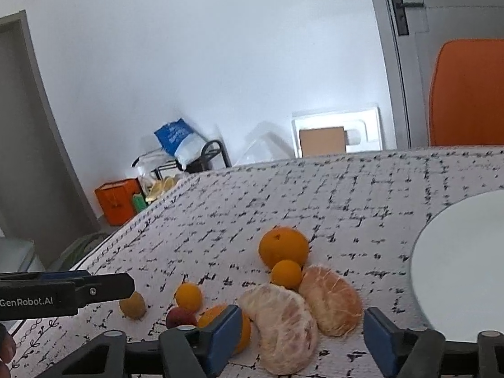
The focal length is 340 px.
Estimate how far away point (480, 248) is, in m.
0.239
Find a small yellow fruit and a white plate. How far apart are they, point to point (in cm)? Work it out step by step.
Small yellow fruit: pixel (286, 275), depth: about 26.1 cm
White plate: pixel (496, 248), depth: about 23.7 cm
Gap in the image plane: about 16.8 cm
Depth gap = 26.1 - 23.7 = 2.4 cm
Distance = sqrt(gap in the image plane^2 + depth gap^2) = sqrt(16.8^2 + 2.4^2) = 17.0 cm
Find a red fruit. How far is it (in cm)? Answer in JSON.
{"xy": [178, 315], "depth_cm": 24.4}
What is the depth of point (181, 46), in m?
1.668
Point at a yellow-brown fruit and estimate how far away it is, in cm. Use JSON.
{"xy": [133, 307], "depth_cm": 27.4}
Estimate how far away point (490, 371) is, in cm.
6.5
